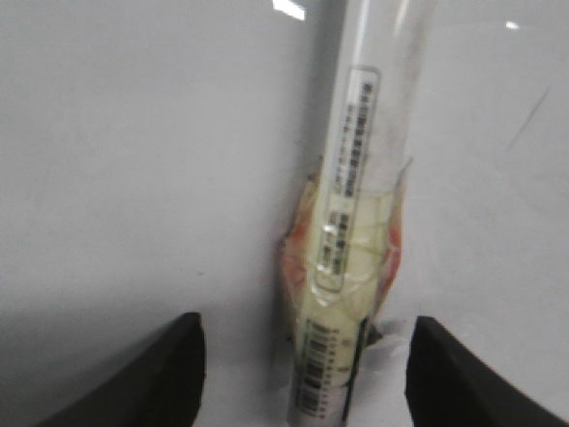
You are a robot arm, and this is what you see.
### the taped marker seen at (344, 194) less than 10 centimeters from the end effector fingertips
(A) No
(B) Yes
B

